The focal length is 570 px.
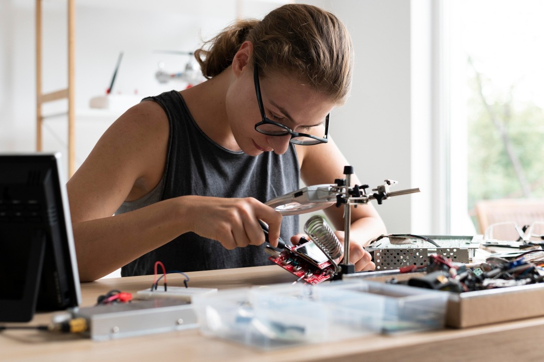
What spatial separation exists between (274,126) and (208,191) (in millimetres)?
327

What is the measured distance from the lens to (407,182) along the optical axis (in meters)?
2.73

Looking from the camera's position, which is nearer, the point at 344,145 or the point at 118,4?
the point at 118,4

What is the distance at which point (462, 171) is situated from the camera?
2838mm

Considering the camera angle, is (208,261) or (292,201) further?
(208,261)

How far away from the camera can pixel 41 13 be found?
262cm

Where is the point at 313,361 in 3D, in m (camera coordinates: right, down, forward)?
(0.04, 0.18, 0.56)

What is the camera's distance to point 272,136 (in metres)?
1.28

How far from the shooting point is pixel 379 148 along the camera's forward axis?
114 inches

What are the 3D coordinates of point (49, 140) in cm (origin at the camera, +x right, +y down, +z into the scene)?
(-109, -20, 277)

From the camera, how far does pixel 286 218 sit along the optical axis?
1605 mm

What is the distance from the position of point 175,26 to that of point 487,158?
1.76 metres

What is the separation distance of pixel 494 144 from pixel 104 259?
2217mm

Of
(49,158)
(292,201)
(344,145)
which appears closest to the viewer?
(49,158)

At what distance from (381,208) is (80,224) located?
6.45 ft

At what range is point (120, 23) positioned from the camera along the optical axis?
2.90 m

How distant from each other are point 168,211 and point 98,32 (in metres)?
2.10

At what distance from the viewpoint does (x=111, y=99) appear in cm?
261

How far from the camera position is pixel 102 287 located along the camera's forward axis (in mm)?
1022

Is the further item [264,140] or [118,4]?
[118,4]

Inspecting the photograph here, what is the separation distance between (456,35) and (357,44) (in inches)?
19.7

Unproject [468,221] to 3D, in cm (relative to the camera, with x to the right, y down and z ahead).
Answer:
(99, 20, 283)

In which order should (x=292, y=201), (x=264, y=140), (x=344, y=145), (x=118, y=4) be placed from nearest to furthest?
1. (x=292, y=201)
2. (x=264, y=140)
3. (x=118, y=4)
4. (x=344, y=145)
